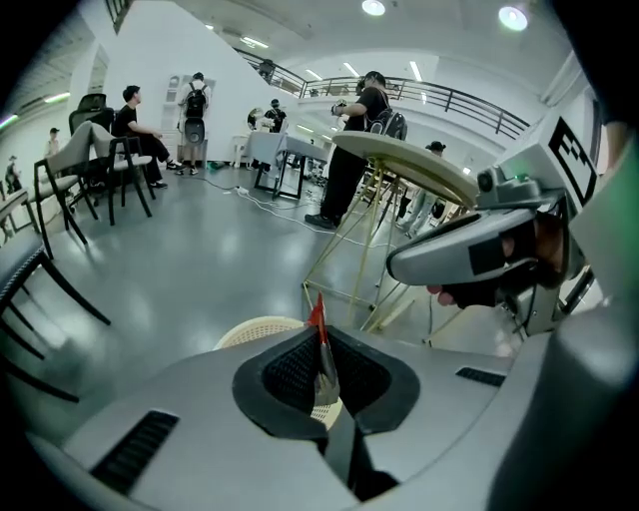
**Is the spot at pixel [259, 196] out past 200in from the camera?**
Nope.

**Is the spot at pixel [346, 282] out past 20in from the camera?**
Yep.

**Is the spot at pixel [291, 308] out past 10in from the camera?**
Yep.

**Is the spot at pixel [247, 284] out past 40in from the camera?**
Nope.

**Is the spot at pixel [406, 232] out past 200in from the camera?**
Nope.

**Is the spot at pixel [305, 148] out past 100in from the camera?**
Nope.

